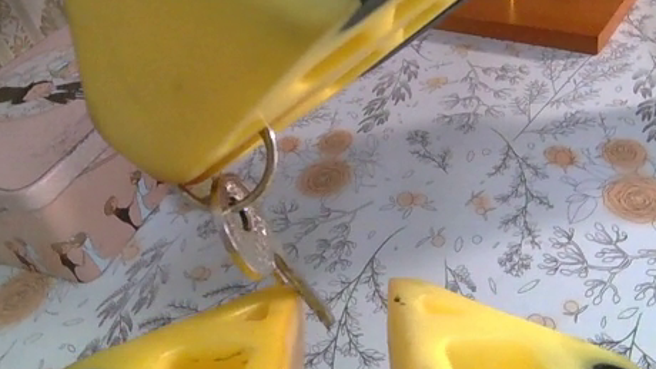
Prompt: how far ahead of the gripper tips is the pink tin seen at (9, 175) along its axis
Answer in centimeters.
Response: Around 21.1cm.

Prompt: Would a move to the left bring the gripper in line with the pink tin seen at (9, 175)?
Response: Yep.

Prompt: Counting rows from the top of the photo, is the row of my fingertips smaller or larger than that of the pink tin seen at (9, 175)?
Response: Larger.

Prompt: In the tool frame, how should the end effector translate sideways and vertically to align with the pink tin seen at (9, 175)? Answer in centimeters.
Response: Left by 20.0cm / down by 11.1cm.

